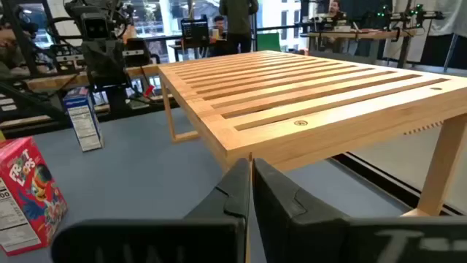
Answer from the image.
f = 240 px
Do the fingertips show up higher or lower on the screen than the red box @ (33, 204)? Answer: Higher.
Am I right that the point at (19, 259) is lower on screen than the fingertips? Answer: Yes.
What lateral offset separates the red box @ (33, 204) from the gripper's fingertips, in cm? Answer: Left by 25.1 centimeters.
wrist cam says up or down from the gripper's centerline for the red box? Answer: Down.
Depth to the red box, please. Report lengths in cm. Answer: 28.4 centimeters.
